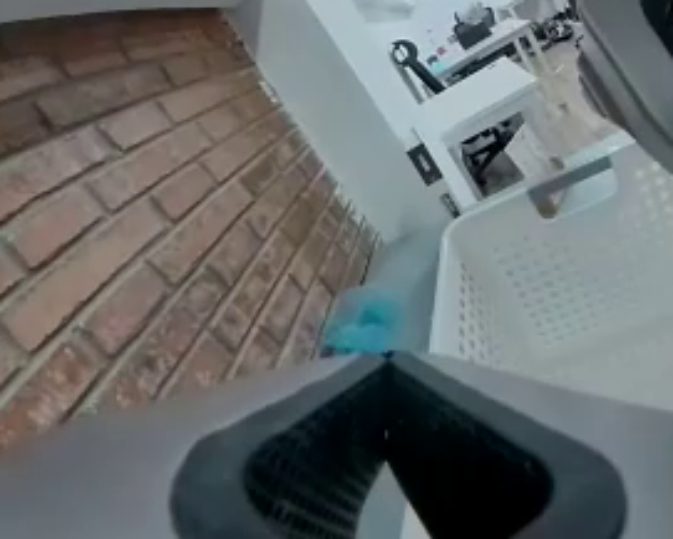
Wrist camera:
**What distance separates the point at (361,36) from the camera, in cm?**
Its depth is about 88.9 centimeters.

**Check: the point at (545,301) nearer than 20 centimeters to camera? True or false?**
False

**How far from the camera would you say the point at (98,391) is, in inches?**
About 13.8 inches from the camera.

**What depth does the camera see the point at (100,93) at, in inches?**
Estimated at 17.1 inches.

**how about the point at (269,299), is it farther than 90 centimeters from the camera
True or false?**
False

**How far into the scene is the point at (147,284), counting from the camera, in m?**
Estimated at 0.434 meters.

